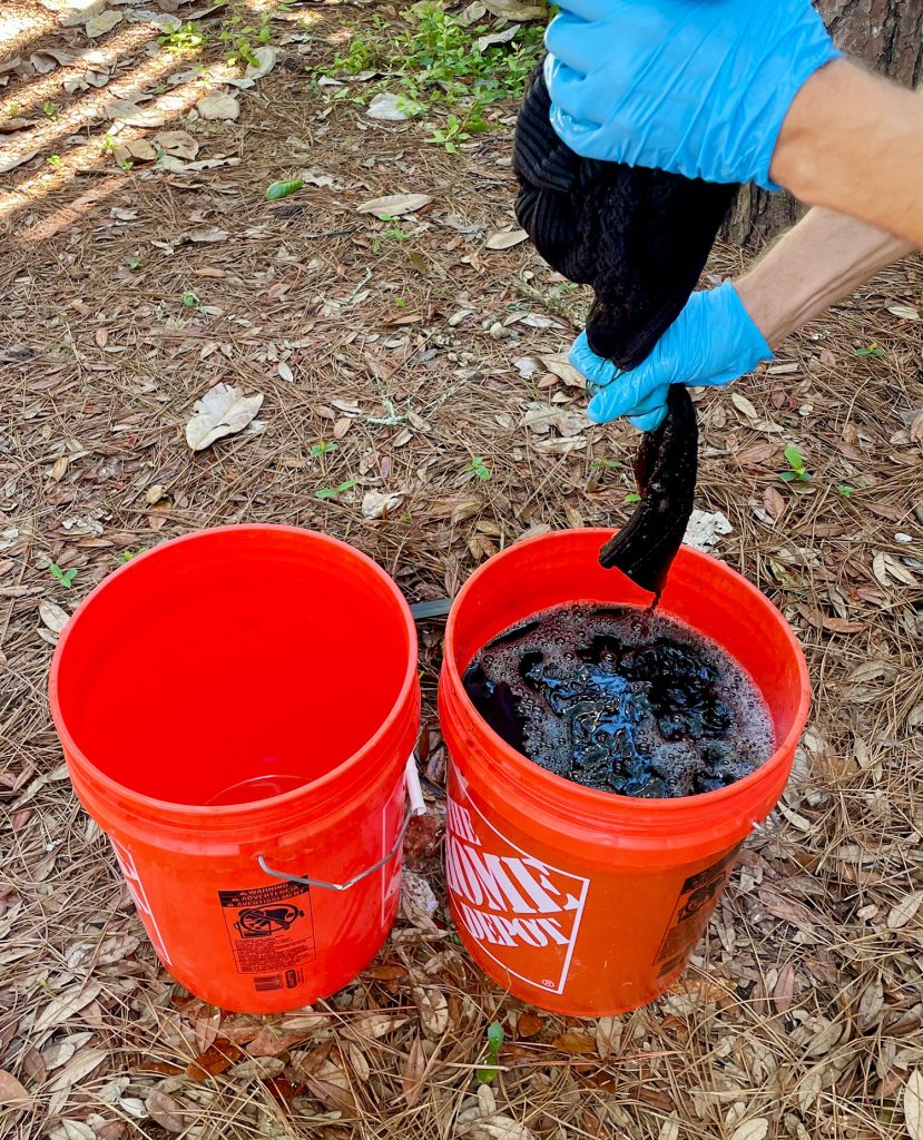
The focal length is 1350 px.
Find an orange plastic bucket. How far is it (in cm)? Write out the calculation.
Location: (582, 845)
Endpoints: (562, 1012), (610, 530)
Size in pixels = √((610 − 562)² + (1012 − 530)²) = 484 px
True size ≈ 41.5 cm
Distance from the camera = focal length × true size / size in pixels = 1350 × 41.5 / 484 = 115.8 cm
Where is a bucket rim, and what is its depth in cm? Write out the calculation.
Location: (246, 806)
Endpoints: (65, 745), (414, 621)
Size in pixels = √((414 − 65)² + (745 − 621)²) = 370 px
True size ≈ 28.7 cm
Distance from the camera = focal length × true size / size in pixels = 1350 × 28.7 / 370 = 104.7 cm
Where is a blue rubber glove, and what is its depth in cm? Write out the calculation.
Location: (675, 360)
Endpoints: (588, 408), (752, 321)
Size in pixels = √((752 − 588)² + (408 − 321)²) = 186 px
True size ≈ 16.8 cm
Distance from the camera = focal length × true size / size in pixels = 1350 × 16.8 / 186 = 121.9 cm
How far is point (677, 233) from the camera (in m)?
1.055
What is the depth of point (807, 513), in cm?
163.7
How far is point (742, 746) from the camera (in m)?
1.230
